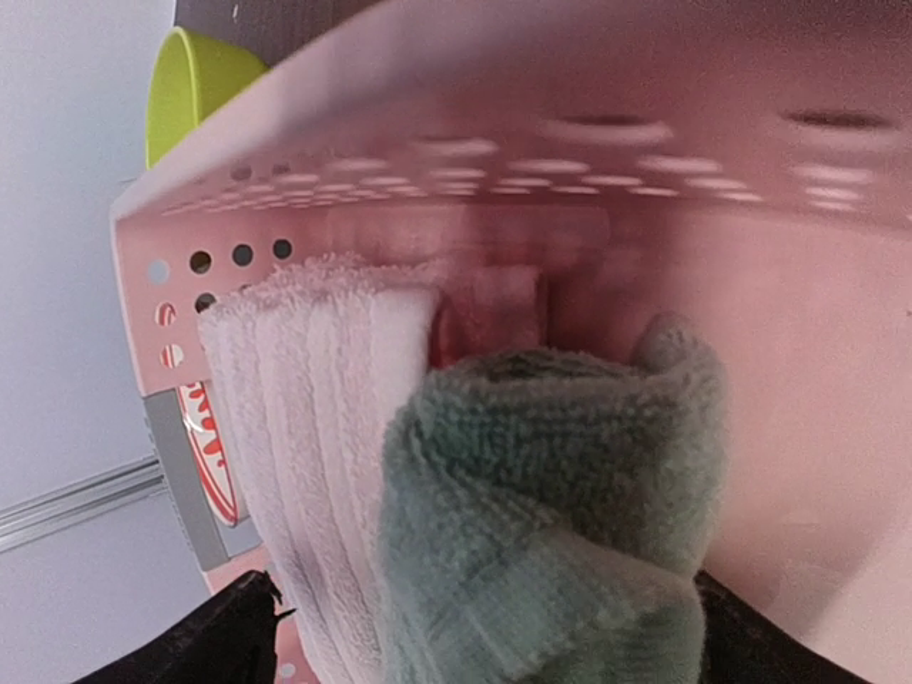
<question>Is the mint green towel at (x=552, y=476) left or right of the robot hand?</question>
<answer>Right</answer>
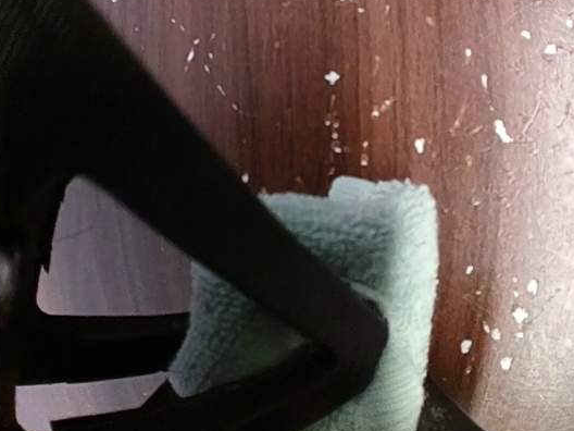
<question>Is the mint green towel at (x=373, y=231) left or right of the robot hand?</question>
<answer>Right</answer>
